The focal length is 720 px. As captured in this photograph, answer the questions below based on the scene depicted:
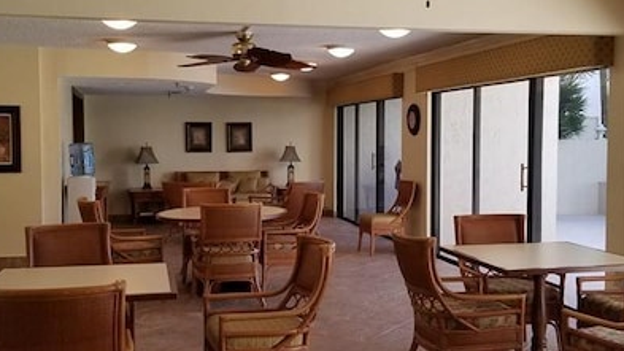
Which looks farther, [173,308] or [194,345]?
[173,308]

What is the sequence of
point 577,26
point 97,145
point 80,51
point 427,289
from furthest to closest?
1. point 97,145
2. point 80,51
3. point 577,26
4. point 427,289

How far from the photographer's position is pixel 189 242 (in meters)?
6.79

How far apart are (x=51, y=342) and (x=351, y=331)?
3.04 meters

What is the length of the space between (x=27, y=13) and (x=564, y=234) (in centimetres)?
703

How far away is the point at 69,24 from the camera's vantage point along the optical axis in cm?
629

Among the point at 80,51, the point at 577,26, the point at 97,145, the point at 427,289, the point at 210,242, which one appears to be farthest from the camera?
the point at 97,145

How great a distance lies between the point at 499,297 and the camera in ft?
12.3

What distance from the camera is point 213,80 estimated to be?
9.55 meters

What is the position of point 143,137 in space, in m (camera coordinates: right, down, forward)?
(-2.95, -0.66, 12.57)

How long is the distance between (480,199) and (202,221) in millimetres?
3728

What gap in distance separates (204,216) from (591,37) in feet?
10.7

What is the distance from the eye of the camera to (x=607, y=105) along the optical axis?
5.55 m

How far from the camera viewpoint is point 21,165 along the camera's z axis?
753cm

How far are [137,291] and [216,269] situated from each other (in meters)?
2.71

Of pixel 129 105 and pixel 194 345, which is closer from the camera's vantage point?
pixel 194 345

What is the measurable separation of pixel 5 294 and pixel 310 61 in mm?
7472

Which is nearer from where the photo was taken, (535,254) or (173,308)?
(535,254)

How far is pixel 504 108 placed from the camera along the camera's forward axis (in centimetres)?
815

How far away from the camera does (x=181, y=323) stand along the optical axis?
17.9 ft

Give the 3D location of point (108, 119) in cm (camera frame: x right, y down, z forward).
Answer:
(-351, -96, 1242)

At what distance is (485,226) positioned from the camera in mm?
4900

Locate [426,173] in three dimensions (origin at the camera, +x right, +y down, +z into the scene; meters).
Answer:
(1.37, -0.02, 8.58)
